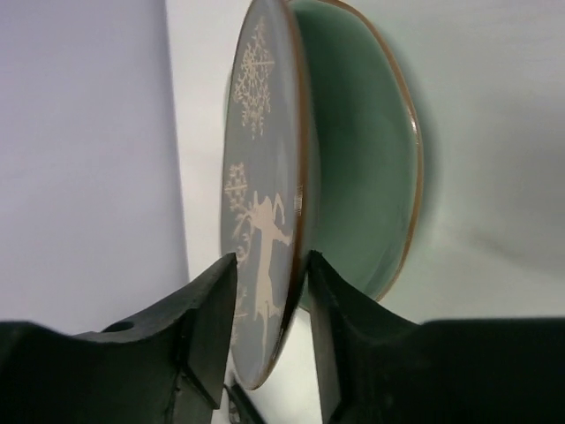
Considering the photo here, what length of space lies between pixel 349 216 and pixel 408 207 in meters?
0.038

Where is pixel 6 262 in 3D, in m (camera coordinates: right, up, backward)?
(-0.354, -0.062, -0.440)

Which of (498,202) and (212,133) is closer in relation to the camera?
(498,202)

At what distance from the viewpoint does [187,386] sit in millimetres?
75

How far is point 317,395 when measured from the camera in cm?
29.5

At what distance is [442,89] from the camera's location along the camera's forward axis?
0.151 meters

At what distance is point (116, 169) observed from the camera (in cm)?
47.2

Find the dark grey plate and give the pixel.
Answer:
[260,221]

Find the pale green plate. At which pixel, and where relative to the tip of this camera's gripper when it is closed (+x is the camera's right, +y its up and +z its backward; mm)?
[362,176], offset (49, 41, -48)

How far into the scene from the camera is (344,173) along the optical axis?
204mm

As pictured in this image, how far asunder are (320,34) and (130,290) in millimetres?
491

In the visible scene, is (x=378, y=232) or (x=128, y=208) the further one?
(x=128, y=208)

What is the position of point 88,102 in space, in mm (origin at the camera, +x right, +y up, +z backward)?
(-241, 138, -425)

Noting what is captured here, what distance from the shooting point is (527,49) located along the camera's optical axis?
12.3 cm

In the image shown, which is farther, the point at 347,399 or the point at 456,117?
the point at 456,117

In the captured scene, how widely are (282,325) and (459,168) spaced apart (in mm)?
101

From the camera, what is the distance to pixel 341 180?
0.206 meters

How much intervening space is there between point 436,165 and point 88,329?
22.08 inches

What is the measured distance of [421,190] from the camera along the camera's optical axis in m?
0.169
